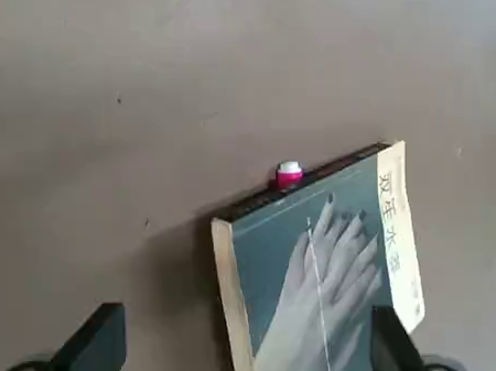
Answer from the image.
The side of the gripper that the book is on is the right.
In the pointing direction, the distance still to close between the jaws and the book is 10.4 centimetres.
